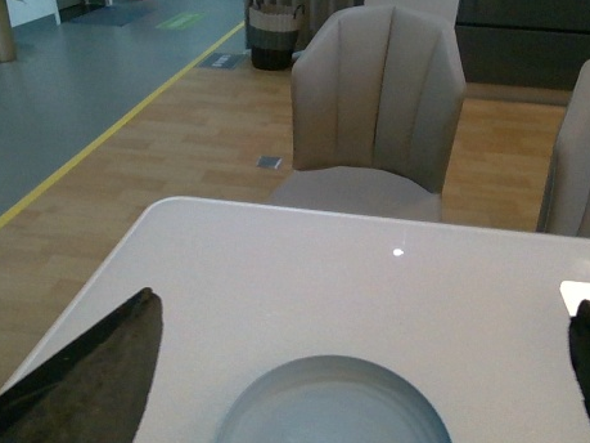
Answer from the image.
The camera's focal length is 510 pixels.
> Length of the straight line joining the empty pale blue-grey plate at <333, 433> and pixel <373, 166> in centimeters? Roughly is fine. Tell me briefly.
89 centimetres or so.
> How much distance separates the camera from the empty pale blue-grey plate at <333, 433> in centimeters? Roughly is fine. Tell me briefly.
About 46 centimetres.
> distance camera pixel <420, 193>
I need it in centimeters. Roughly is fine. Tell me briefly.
125 centimetres from the camera.
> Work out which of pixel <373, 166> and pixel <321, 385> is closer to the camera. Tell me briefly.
Looks like pixel <321, 385>.
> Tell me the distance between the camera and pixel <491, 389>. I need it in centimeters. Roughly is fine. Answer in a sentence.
Its depth is about 51 centimetres.
